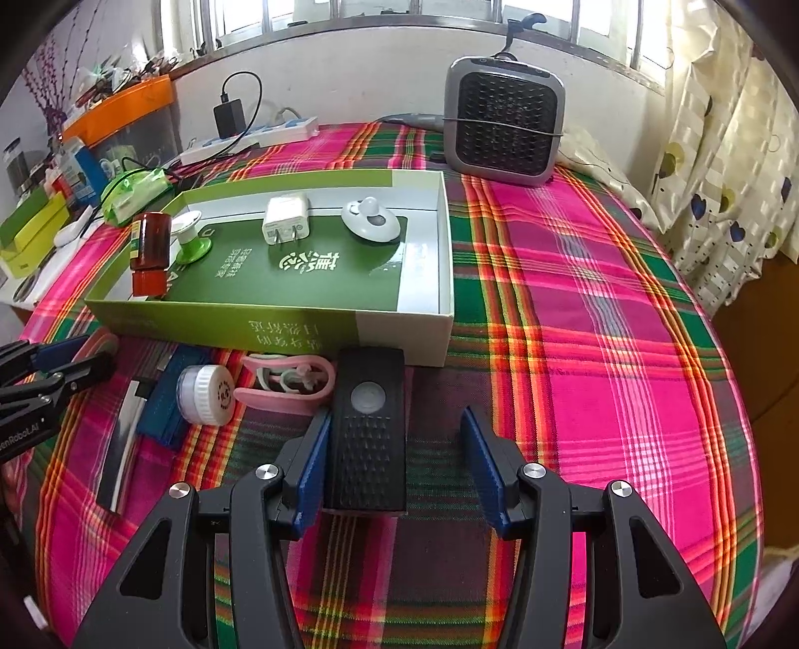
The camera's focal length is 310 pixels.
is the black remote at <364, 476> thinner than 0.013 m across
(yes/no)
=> no
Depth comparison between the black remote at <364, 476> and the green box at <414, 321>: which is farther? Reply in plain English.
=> The green box, it's more distant.
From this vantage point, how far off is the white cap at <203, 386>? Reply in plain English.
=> Around 0.11 m.
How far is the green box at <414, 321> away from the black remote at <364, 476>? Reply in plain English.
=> I'd say 0.06 m.
